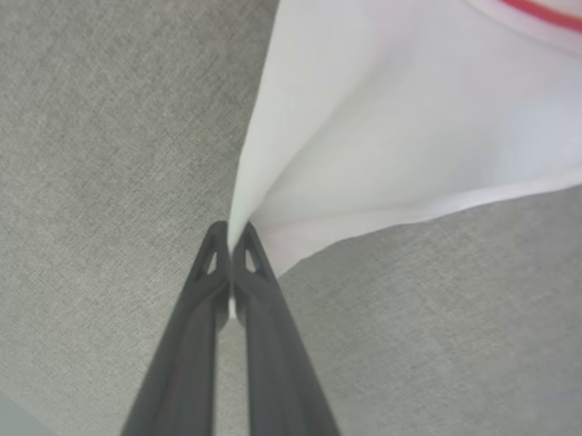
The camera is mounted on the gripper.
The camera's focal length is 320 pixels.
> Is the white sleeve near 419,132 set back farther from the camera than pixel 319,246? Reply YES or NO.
NO
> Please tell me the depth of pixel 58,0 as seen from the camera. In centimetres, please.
Estimated at 10.7 centimetres.
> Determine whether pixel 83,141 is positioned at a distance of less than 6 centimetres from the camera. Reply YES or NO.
NO
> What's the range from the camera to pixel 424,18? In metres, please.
0.096 metres, roughly.
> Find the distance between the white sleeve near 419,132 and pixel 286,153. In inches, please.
Around 1.7 inches, point to point.
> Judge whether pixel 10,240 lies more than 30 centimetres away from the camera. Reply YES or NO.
NO
